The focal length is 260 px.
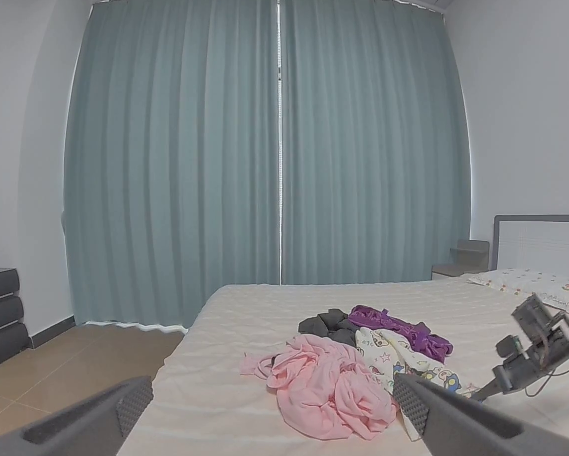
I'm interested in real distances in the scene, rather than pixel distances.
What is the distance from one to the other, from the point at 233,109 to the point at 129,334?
1800 mm

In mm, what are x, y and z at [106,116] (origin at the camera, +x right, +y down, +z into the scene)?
(-1328, -880, 1627)

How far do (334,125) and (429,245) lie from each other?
1.18 metres

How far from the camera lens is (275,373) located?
0.49 m

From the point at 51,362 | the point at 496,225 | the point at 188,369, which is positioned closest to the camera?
the point at 188,369

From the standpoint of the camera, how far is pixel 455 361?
55.0cm

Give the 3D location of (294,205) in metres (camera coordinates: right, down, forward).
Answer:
(0.067, -0.154, 1.768)

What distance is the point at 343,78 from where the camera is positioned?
1.80m

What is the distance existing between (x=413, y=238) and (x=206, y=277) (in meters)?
1.57

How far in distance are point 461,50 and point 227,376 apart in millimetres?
2925

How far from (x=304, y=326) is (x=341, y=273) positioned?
1.09 meters

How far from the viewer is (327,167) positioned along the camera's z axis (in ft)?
5.88

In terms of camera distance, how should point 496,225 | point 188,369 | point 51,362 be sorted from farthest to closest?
point 496,225, point 51,362, point 188,369

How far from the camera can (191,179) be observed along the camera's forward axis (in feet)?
5.57

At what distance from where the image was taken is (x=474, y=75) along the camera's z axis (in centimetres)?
172.9

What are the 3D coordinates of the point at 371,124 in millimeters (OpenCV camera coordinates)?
(651, -776, 1826)

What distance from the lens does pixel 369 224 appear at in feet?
5.99

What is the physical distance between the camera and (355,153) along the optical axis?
71.39 inches

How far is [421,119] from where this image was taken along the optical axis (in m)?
1.88

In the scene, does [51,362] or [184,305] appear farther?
[184,305]

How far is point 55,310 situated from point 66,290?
18.7 centimetres

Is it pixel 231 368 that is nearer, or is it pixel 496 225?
pixel 231 368
